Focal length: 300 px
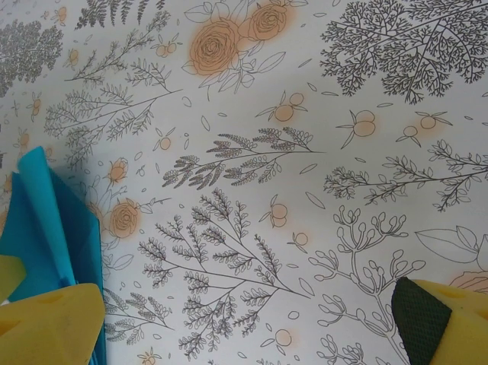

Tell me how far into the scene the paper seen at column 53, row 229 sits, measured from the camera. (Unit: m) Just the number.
0.211
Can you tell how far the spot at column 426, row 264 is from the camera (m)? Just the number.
0.141
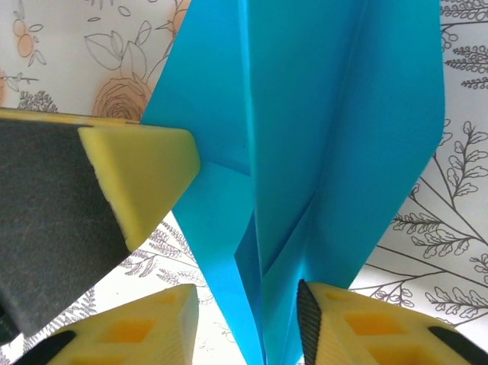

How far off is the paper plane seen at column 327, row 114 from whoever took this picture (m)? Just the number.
0.089
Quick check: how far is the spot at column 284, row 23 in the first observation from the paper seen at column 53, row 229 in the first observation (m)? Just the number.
0.214
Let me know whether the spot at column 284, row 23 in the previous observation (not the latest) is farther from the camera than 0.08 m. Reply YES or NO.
YES
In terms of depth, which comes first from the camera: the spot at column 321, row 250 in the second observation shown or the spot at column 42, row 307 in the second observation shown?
spot at column 42, row 307 in the second observation shown
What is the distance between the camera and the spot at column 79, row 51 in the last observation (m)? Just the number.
0.145
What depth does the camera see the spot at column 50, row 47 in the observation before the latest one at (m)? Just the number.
0.294
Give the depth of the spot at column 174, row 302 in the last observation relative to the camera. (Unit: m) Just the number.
0.076
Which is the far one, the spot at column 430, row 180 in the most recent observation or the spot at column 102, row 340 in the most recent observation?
spot at column 430, row 180 in the most recent observation
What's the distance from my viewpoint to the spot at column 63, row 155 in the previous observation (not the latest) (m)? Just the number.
0.261
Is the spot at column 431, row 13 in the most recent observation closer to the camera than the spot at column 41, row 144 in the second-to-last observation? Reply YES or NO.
YES
